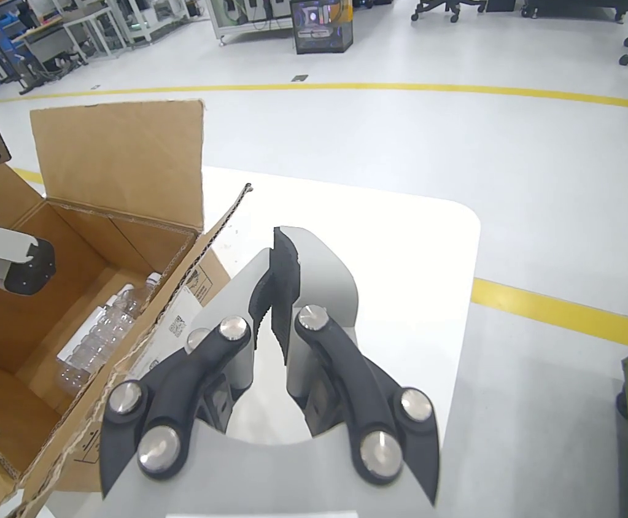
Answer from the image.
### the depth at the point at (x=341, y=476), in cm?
The point at (x=341, y=476) sits about 5.5 centimetres away.

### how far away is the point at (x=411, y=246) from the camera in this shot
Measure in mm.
418 millimetres from the camera.

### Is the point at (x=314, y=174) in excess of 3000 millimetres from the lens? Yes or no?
No

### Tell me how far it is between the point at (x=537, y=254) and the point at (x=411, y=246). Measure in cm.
Roughly 90.4 centimetres.

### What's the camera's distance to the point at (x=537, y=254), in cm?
I'd say 105.9 centimetres.

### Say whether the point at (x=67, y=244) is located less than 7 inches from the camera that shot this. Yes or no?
No

